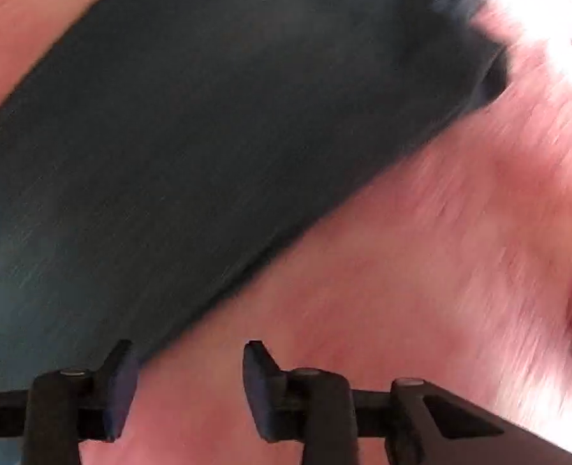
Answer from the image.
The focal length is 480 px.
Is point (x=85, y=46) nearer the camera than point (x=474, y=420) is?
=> no
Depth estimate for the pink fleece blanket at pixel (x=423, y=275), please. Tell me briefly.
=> Close to 234 millimetres.
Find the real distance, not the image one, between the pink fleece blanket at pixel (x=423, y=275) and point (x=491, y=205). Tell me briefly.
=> That's roughly 56 millimetres.
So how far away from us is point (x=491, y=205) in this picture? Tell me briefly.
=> The depth is 242 millimetres.
